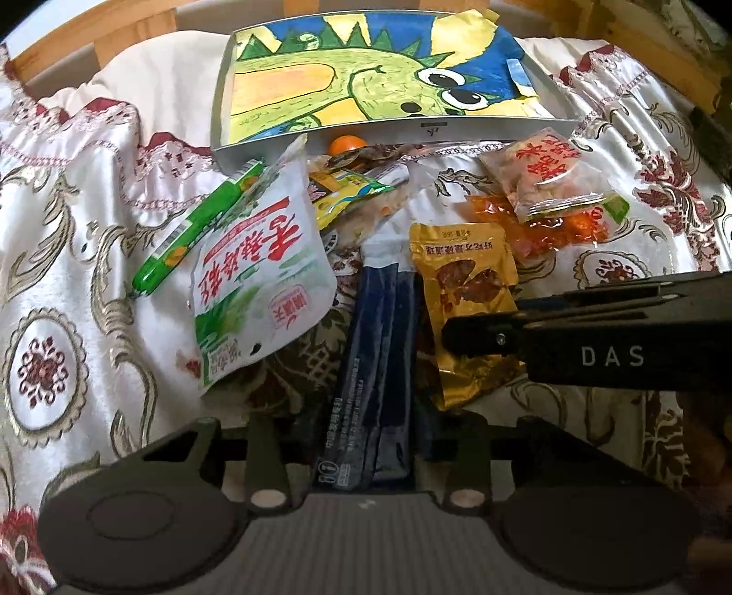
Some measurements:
the spot at pixel 545,367 depth value	9.1 cm
camera depth of the spot at pixel 94,228	17.2 cm
the spot at pixel 443,348 distance from the spot at pixel 589,182	15.5 cm
camera depth of the spot at pixel 169,242	19.9 cm
the spot at pixel 545,367 distance from the spot at pixel 169,242	22.7 cm
